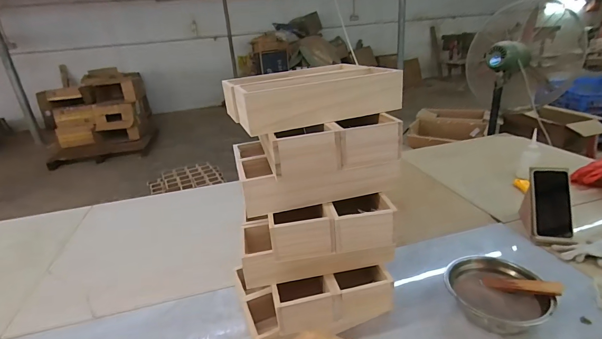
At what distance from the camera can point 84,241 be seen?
1026 millimetres

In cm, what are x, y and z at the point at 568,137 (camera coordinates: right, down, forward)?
(175.5, -20.9, 215.7)

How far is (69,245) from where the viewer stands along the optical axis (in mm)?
1005

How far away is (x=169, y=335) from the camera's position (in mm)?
651

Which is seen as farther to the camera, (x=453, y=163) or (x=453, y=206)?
(x=453, y=163)

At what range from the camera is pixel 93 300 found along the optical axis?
77.2cm

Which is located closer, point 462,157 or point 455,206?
point 455,206

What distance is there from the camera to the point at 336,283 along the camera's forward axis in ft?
1.820

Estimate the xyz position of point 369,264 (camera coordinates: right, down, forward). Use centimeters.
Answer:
(12.3, 17.0, 59.2)

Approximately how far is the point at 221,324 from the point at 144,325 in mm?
161

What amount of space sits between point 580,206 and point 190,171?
169.0 centimetres

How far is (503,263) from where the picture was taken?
656 mm

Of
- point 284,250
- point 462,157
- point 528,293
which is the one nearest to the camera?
point 284,250

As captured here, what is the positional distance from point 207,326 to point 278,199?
0.343 m

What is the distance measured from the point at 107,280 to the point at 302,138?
0.726 m

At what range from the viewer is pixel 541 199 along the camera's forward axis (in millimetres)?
851

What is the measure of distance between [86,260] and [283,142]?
835mm

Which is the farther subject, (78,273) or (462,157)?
(462,157)

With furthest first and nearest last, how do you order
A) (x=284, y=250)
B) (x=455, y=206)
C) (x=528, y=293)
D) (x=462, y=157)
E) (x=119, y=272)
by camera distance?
(x=462, y=157) > (x=455, y=206) > (x=119, y=272) > (x=528, y=293) > (x=284, y=250)

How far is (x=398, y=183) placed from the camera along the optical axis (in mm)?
1066

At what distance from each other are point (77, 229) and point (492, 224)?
1265 mm

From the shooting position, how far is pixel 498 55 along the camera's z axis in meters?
1.688

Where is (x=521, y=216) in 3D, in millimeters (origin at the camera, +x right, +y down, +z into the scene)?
(600, 128, 894)
